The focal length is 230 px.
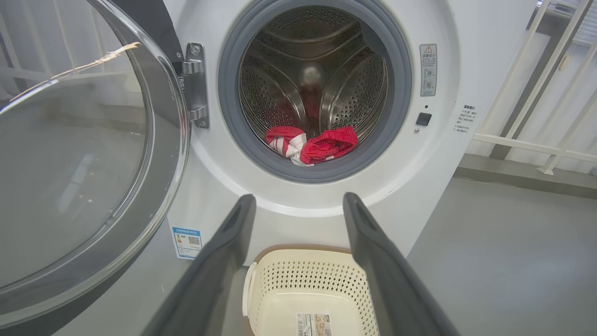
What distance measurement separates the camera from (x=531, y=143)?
130.4 cm

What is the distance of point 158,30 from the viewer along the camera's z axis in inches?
10.98

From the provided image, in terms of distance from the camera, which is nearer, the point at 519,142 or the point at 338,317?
the point at 338,317

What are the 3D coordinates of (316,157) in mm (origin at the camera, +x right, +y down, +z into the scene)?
(38, -51, 511)

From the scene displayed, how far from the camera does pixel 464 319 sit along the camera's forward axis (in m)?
0.58

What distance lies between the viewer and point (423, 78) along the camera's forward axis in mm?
373

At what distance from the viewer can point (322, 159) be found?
52.7 cm

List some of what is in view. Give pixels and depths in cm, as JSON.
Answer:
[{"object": "drum", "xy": [312, 69], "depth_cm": 68.3}, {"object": "grey gasket", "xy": [396, 84], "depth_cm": 37.9}]

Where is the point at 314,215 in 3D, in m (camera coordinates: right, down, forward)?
(0.033, 0.080, 0.509)

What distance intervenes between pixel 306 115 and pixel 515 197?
1.31 meters

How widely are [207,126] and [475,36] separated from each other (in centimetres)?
46.2

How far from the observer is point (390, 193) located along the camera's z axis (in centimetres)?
47.0

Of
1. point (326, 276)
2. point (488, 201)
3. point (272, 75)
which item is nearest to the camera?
point (326, 276)

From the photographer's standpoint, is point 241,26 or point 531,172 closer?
point 241,26

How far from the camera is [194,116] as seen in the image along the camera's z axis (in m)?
0.39

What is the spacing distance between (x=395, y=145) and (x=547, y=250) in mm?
977

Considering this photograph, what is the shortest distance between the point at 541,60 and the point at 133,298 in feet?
6.63

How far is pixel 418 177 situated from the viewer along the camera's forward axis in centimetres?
44.7
